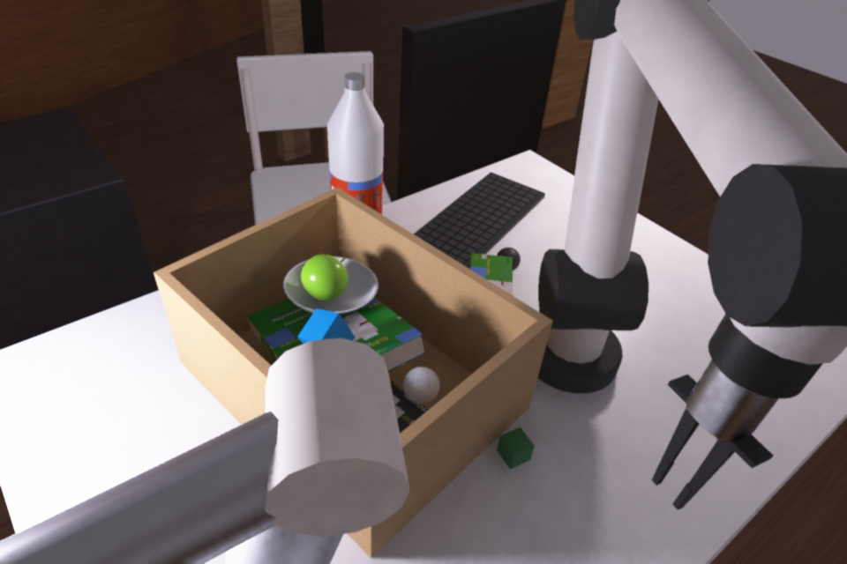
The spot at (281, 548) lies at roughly 445 mm from the camera.
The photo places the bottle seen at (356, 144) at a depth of 950 mm.
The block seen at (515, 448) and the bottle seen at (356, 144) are 502 mm apart.
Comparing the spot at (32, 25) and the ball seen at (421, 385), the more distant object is the spot at (32, 25).
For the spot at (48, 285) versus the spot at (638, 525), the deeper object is the spot at (48, 285).
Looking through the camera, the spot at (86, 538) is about 348 mm away.
